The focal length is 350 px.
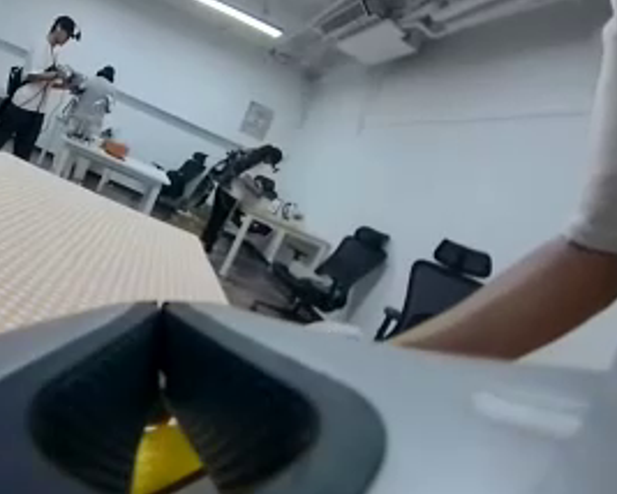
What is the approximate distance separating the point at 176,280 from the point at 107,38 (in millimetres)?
4848

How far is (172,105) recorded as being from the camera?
448.4 cm

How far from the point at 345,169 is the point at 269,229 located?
165.7 centimetres

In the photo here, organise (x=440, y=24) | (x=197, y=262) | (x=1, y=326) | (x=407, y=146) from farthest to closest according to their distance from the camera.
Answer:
1. (x=407, y=146)
2. (x=440, y=24)
3. (x=197, y=262)
4. (x=1, y=326)

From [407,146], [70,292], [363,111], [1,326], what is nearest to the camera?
[1,326]

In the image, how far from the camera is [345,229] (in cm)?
384.3

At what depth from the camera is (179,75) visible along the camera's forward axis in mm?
4377

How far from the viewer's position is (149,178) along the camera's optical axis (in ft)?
7.453

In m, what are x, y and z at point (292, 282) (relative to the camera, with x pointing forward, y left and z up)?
(2.907, 0.120, -0.277)

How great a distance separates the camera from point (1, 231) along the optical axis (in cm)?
47.2

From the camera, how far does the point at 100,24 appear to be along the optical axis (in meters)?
3.621

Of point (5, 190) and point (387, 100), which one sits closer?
point (5, 190)

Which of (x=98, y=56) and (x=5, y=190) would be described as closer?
(x=5, y=190)

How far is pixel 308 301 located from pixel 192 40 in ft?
12.937

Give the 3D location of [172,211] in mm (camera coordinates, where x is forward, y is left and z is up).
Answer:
(4852, 1919, 456)

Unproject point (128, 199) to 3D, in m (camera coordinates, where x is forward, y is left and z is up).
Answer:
(3.980, 2.194, 0.506)

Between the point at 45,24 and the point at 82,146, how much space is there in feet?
11.351

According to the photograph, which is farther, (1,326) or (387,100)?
(387,100)

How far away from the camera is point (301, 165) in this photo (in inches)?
199.88

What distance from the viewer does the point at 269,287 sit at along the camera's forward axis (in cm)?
400.7

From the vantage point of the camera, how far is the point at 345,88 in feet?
15.315

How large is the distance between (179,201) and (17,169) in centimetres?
414.9

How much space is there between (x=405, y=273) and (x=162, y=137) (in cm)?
365.9
